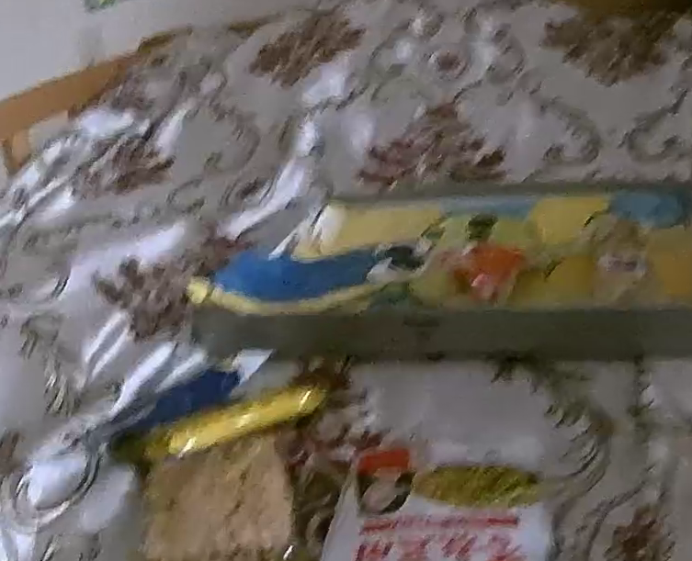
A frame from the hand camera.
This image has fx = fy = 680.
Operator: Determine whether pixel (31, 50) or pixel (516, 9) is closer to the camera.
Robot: Looks like pixel (516, 9).
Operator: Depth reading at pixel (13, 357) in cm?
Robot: It's roughly 46.0 cm from the lens.
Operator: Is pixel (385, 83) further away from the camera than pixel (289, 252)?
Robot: Yes
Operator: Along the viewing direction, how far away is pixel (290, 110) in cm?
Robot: Approximately 83.1 cm.
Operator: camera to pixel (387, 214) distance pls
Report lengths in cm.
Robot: I'd say 66.9 cm.
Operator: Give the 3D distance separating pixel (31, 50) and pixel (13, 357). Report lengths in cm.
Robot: Roughly 126.5 cm in a straight line.
